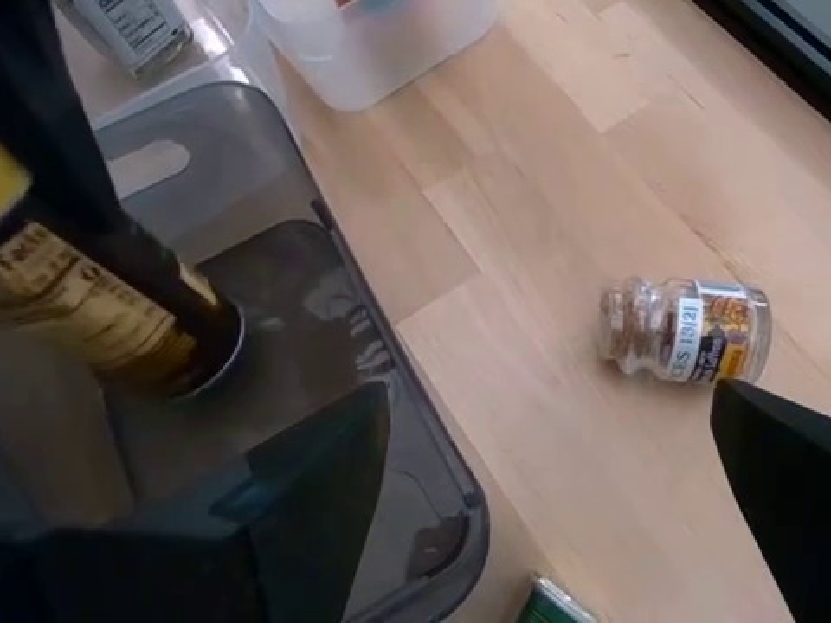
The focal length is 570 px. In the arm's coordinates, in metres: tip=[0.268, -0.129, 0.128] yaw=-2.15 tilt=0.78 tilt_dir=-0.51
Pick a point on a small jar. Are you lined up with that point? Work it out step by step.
Small jar: pixel (684, 327)
Spot straight below the gripper: (540, 488)
Error right in the image: about 0.055 m
Error up in the image: about 0.054 m
Image right, in the arm's axes = (cos(yaw), sin(yaw)) = (cos(-2.15), sin(-2.15)) = (-0.547, -0.837)
Image up, in the arm's axes = (-sin(yaw), cos(yaw)) = (0.837, -0.547)
Move = error right * image right + error up * image up = 0.055 * (-0.547, -0.837) + 0.054 * (0.837, -0.547) = (0.015, -0.076) m
Target = tip + move = (0.268, -0.129) + (0.015, -0.076) = (0.283, -0.205) m
Distance to move = sqrt(0.015^2 + (-0.076)^2) = 0.077 m
Lined up (within 0.02 m)? 0.077 >= 0.02, so no
